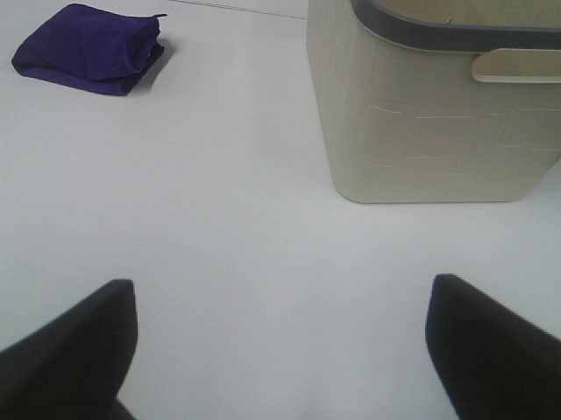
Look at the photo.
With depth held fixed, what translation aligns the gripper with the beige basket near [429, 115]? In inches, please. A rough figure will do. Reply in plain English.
The planar move that aligns the end effector with the beige basket near [429, 115] is 5in right and 0in up.
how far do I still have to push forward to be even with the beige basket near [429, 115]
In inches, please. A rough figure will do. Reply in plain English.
Projected onto the approach axis, the distance from the fingertips to the beige basket near [429, 115] comes to 9in.
